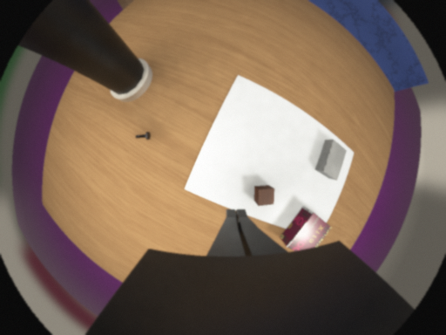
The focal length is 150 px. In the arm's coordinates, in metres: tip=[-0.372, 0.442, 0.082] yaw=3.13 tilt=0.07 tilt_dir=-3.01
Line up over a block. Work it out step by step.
Block: at (264, 194)
Where the gripper would land: (226, 188)
Gap right in the image ≈ 0.058 m
Gap up in the image ≈ -0.005 m
Image right, in the arm's axes = (cos(yaw), sin(yaw)) = (cos(3.13), sin(3.13)) = (-1.000, 0.012)
Image up, in the arm's axes = (-sin(yaw), cos(yaw)) = (-0.012, -1.000)
Move = gap right × image right + gap up × image up = 0.058 × (-1.000, 0.012) + (-0.005) × (-0.012, -1.000) = (-0.058, 0.006) m
Goal = tip + move = (-0.372, 0.442) + (-0.058, 0.006) = (-0.430, 0.448) m
Distance to move = √((-0.058)² + 0.006²) = 0.058 m
Lined up already (within 0.02 m)? 0.058 ≥ 0.02, so no
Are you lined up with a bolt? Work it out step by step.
Bolt: at (143, 135)
Where the gripper would land: (226, 188)
Gap right in the image ≈ -0.143 m
Gap up in the image ≈ 0.090 m
Image right, in the arm's axes = (cos(yaw), sin(yaw)) = (cos(3.13), sin(3.13)) = (-1.000, 0.012)
Image up, in the arm's axes = (-sin(yaw), cos(yaw)) = (-0.012, -1.000)
Move = gap right × image right + gap up × image up = -0.143 × (-1.000, 0.012) + 0.090 × (-0.012, -1.000) = (0.142, -0.092) m
Goal = tip + move = (-0.372, 0.442) + (0.142, -0.092) = (-0.230, 0.350) m
Distance to move = √(0.142² + (-0.092)²) = 0.169 m
Lined up (within 0.02 m)? 0.169 ≥ 0.02, so no
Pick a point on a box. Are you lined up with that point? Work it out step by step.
Box: at (305, 230)
Where the gripper would land: (226, 188)
Gap right in the image ≈ 0.143 m
Gap up in the image ≈ -0.076 m
Image right, in the arm's axes = (cos(yaw), sin(yaw)) = (cos(3.13), sin(3.13)) = (-1.000, 0.012)
Image up, in the arm's axes = (-sin(yaw), cos(yaw)) = (-0.012, -1.000)
Move = gap right × image right + gap up × image up = 0.143 × (-1.000, 0.012) + (-0.076) × (-0.012, -1.000) = (-0.142, 0.078) m
Goal = tip + move = (-0.372, 0.442) + (-0.142, 0.078) = (-0.514, 0.520) m
Distance to move = √((-0.142)² + 0.078²) = 0.162 m
Lined up (within 0.02 m)? 0.162 ≥ 0.02, so no
